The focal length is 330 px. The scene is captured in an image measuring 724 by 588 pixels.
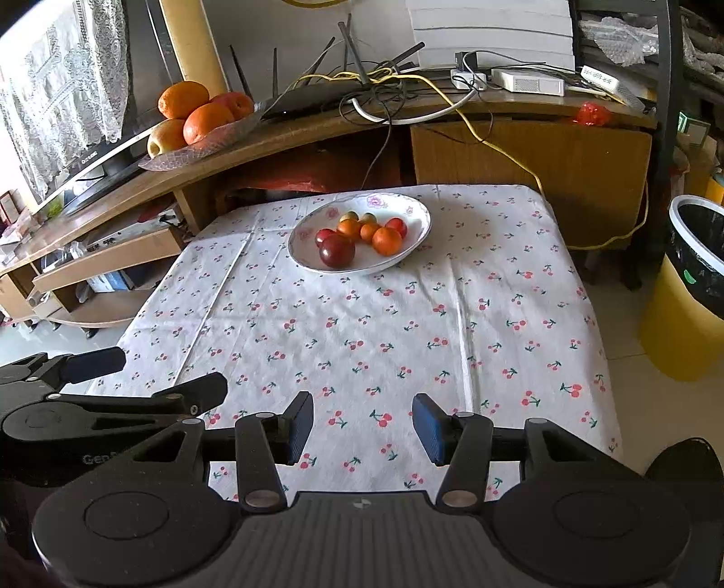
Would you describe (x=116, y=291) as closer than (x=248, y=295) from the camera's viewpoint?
No

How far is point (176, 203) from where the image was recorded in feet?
1.775

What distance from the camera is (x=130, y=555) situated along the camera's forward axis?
0.109 ft

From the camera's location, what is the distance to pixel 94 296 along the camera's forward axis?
0.824 m

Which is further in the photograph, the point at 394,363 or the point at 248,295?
the point at 248,295

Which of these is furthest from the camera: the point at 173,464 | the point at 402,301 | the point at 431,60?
the point at 431,60

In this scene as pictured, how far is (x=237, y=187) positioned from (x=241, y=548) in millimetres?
636

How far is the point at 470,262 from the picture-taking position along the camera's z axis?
0.375 m

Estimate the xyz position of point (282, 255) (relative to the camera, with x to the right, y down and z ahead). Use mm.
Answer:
(-116, -91, 465)

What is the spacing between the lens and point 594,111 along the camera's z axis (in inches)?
13.42

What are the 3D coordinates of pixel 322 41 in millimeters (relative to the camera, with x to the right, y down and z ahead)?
(-98, -668, 598)

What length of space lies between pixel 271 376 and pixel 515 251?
31.0 cm

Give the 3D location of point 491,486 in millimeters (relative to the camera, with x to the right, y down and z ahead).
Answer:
(95, 124, 212)

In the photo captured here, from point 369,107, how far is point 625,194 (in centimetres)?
47.3

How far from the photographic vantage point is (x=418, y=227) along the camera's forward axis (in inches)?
16.30

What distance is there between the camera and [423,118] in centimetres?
40.2

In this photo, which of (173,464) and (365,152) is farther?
(365,152)

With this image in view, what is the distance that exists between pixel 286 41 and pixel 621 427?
108.7 cm

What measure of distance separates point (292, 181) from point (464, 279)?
0.360 meters

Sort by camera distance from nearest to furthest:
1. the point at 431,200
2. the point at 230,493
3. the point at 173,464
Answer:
1. the point at 173,464
2. the point at 230,493
3. the point at 431,200

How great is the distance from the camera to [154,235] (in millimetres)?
512

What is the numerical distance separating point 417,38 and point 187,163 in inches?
22.46

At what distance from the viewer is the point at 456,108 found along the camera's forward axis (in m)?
0.398
